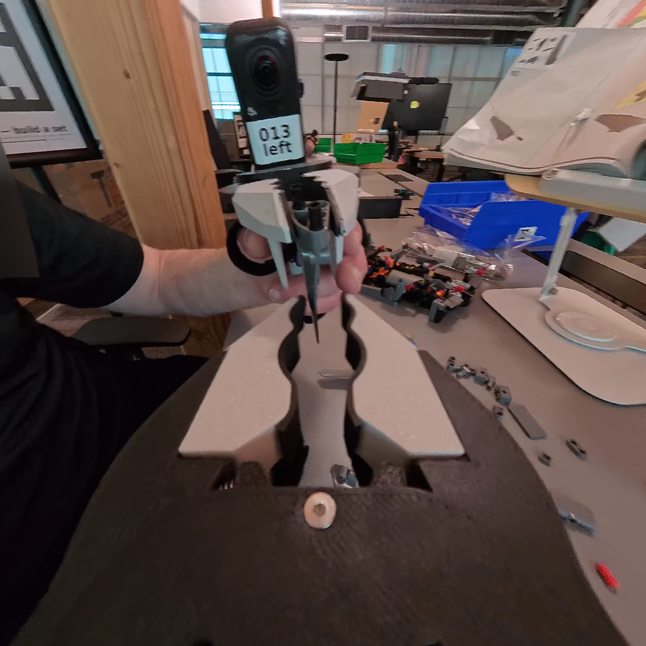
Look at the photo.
Operator: Along the viewing direction, how far away is pixel (599, 52)? Reply in plain English.
Robot: 0.333 meters.
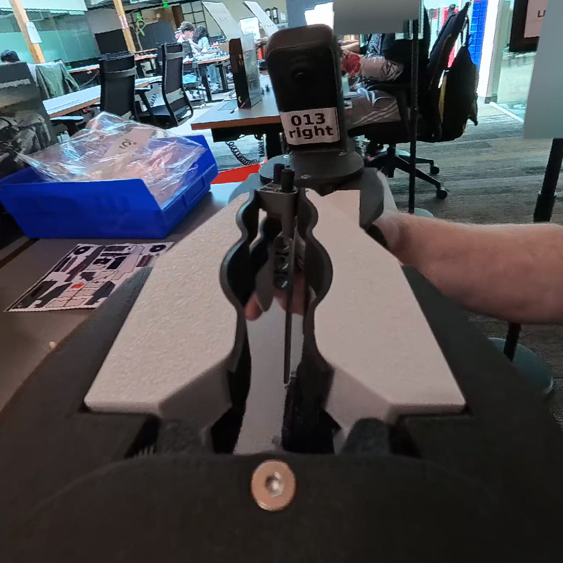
Operator: Along the viewing direction, how far away is pixel (283, 159)? Reply in plain English.
Robot: 0.260 meters.
